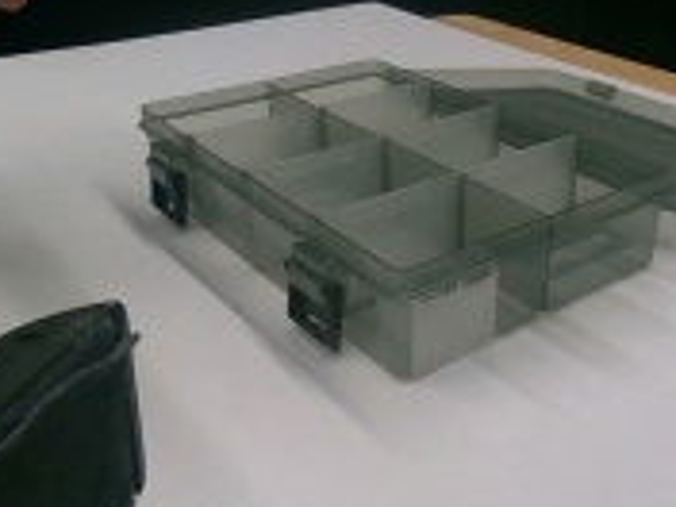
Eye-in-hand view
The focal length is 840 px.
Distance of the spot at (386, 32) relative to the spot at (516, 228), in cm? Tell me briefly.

That's roughly 43.5 centimetres.

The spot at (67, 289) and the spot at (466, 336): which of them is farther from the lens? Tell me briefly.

The spot at (67, 289) is the farther one.

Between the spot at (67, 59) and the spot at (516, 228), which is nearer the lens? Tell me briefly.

The spot at (516, 228) is closer.

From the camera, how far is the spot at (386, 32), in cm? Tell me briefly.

Roughly 66.7 centimetres.

